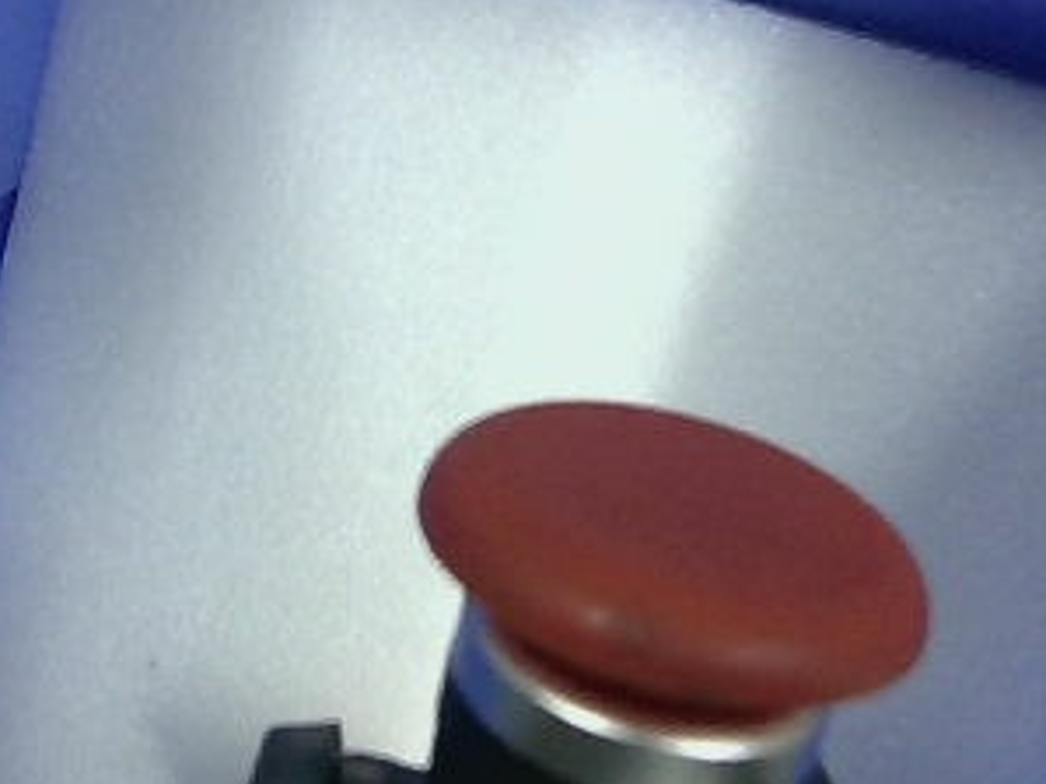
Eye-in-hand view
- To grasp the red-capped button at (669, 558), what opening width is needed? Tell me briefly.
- About 40 mm across.
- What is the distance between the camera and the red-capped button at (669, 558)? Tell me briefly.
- It's 126 mm away.
